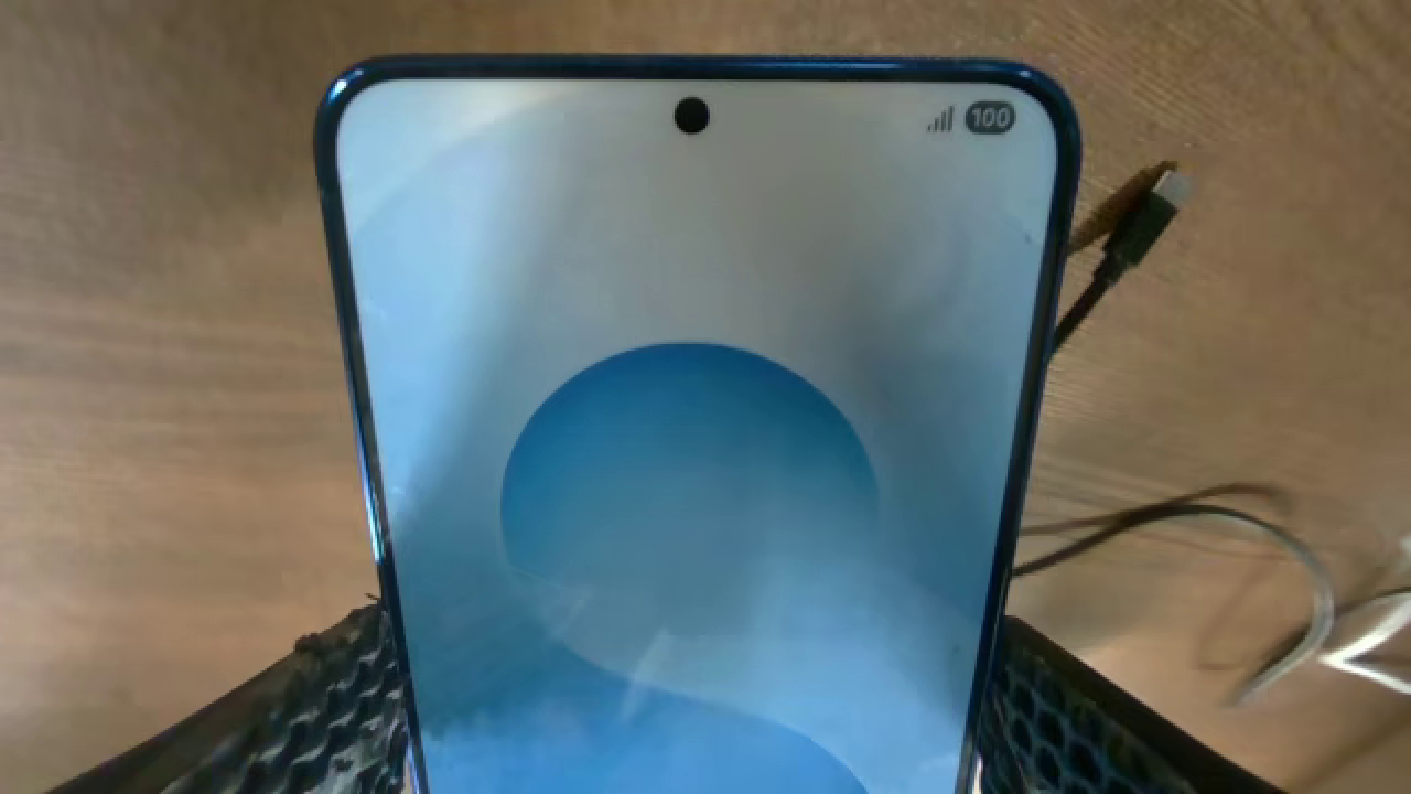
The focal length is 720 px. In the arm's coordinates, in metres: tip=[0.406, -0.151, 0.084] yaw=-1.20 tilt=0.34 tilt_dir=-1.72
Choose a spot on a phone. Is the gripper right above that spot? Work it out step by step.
Phone: at (697, 263)
Where the gripper would land: (699, 651)
Offset right in the image ≈ 0.003 m
Offset up in the image ≈ 0.051 m
Image right, in the arm's axes = (cos(yaw), sin(yaw)) = (cos(-1.20), sin(-1.20)) = (0.362, -0.932)
Image up, in the arm's axes = (-sin(yaw), cos(yaw)) = (0.932, 0.362)
Move = offset right * image right + offset up * image up = 0.003 * (0.362, -0.932) + 0.051 * (0.932, 0.362) = (0.049, 0.016) m
Target = tip + move = (0.406, -0.151) + (0.049, 0.016) = (0.455, -0.135) m
Distance to move = sqrt(0.049^2 + 0.016^2) = 0.052 m
Lined up (within 0.02 m)? 0.052 >= 0.02, so no
